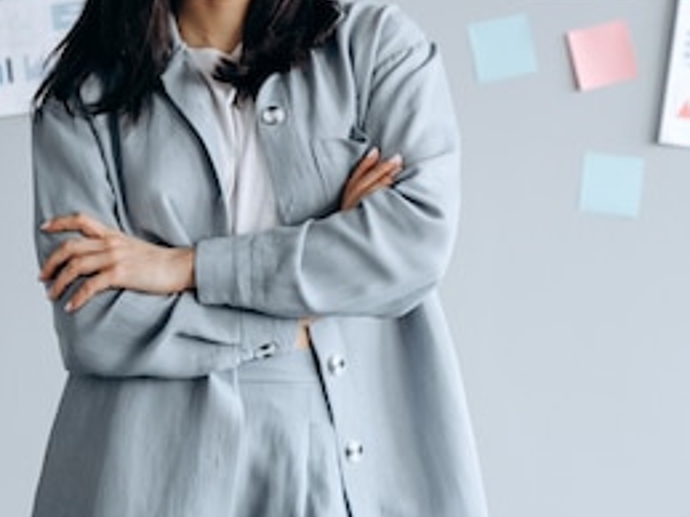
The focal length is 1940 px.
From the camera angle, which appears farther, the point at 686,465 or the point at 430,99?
the point at 686,465

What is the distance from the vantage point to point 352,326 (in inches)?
73.9

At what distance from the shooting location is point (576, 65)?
9.26ft

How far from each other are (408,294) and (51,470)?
1.26ft

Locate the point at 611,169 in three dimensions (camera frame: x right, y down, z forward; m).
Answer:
(0.39, -0.13, 2.85)

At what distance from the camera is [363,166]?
1904mm

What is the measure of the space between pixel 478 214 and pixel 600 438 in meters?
0.37

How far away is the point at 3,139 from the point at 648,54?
942mm

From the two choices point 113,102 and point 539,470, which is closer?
point 113,102

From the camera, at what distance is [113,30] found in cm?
188

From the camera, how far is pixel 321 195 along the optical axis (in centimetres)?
190

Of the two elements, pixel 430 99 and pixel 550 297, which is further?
pixel 550 297

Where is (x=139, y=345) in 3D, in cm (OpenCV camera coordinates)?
(-19, 8, 182)

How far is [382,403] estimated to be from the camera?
1874 mm

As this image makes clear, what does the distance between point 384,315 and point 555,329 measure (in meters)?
1.02

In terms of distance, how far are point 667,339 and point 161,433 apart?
4.07ft

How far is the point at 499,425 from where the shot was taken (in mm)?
2859

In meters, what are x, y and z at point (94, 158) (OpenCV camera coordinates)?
(-0.24, -0.10, 1.88)

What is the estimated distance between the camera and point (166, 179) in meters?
1.87

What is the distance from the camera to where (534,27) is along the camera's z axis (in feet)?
9.26

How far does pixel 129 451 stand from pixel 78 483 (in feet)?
0.21
